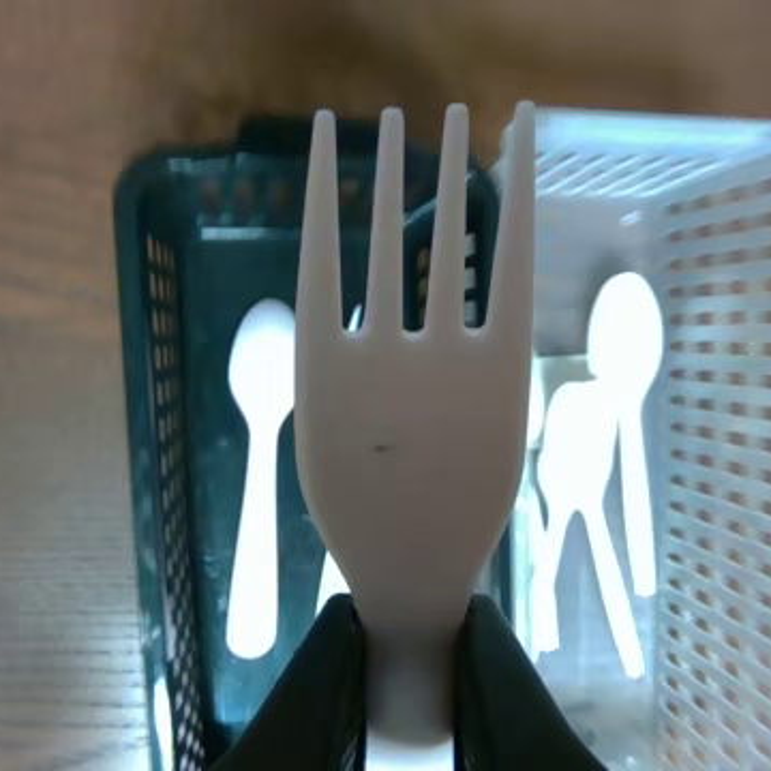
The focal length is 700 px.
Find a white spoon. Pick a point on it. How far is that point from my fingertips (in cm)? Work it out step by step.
Where the fingertips would meet: at (393, 634), depth ≈ 9.5 cm
White spoon: at (264, 335), depth ≈ 30.2 cm
Forward = object depth - fingertip depth = 30.2 - 9.5 = 20.7 cm
Right of the fingertips ≈ -5.8 cm
Down from the fingertips ≈ -5.7 cm
Total distance = sqrt(forward^2 + right^2 + down^2) = sqrt(20.7^2 + (-5.8)^2 + (-5.7)^2) = 22.2 cm
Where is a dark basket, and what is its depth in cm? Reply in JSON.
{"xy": [208, 200], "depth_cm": 25.6}
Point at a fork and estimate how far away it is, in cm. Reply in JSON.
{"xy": [380, 427], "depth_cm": 8.2}
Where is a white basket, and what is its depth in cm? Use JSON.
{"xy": [679, 195], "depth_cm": 32.7}
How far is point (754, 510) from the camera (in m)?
0.30
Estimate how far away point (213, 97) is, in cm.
29.8
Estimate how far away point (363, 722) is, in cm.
8.8
